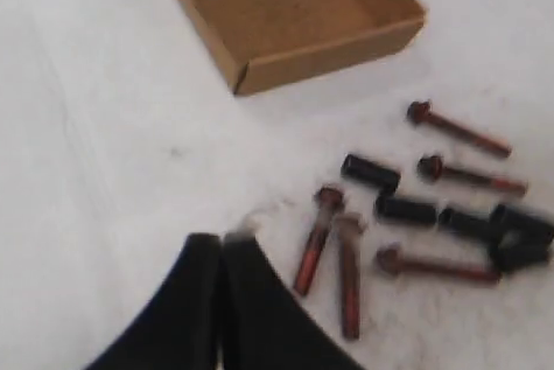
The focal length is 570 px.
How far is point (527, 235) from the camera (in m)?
0.331
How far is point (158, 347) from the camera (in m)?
0.076
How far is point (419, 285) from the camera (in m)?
0.319
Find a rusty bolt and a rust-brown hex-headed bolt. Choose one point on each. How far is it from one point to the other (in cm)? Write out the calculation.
Rusty bolt: at (433, 168), depth ≈ 35.3 cm
Rust-brown hex-headed bolt: at (329, 197), depth ≈ 33.4 cm
Difference across the image ≈ 6.9 cm
Depth difference = 35.3 - 33.4 = 1.9 cm
Straight-line distance = √(difference across the image² + depth difference²) = √(6.9² + 1.9²) = 7.2 cm
